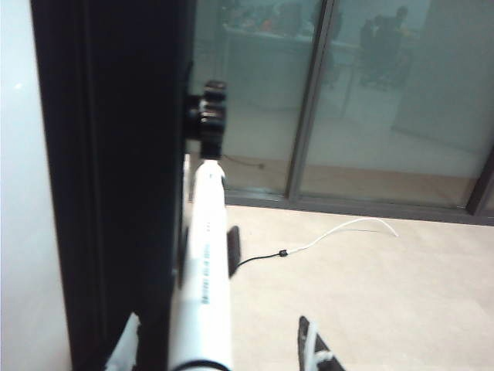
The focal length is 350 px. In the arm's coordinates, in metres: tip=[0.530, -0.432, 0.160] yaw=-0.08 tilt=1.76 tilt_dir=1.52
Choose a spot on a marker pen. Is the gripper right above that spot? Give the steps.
Marker pen: pixel (204, 263)
Spot straight below the gripper: (218, 321)
Gap right in the image ≈ -0.006 m
Gap up in the image ≈ 0.016 m
Image right, in the arm's axes = (cos(yaw), sin(yaw)) = (cos(-0.08), sin(-0.08)) = (0.997, -0.080)
Image up, in the arm's axes = (-sin(yaw), cos(yaw)) = (0.080, 0.997)
Move = gap right × image right + gap up × image up = -0.006 × (0.997, -0.080) + 0.016 × (0.080, 0.997) = (-0.005, 0.016) m
Target = tip + move = (0.530, -0.432) + (-0.005, 0.016) = (0.525, -0.416) m
Length of the move = √((-0.005)² + 0.016²) = 0.017 m
Lined up (within 0.02 m)? 0.017 < 0.02, so yes
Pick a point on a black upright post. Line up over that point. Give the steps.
Black upright post: pixel (116, 154)
Spot straight below the gripper: (218, 321)
Gap right in the image ≈ -0.031 m
Gap up in the image ≈ 0.009 m
Image right, in the arm's axes = (cos(yaw), sin(yaw)) = (cos(-0.08), sin(-0.08)) = (0.997, -0.080)
Image up, in the arm's axes = (-sin(yaw), cos(yaw)) = (0.080, 0.997)
Move = gap right × image right + gap up × image up = -0.031 × (0.997, -0.080) + 0.009 × (0.080, 0.997) = (-0.030, 0.011) m
Target = tip + move = (0.530, -0.432) + (-0.030, 0.011) = (0.500, -0.421) m
Length of the move = √((-0.030)² + 0.011²) = 0.032 m
Lined up already (within 0.02 m)? 0.032 ≥ 0.02, so no
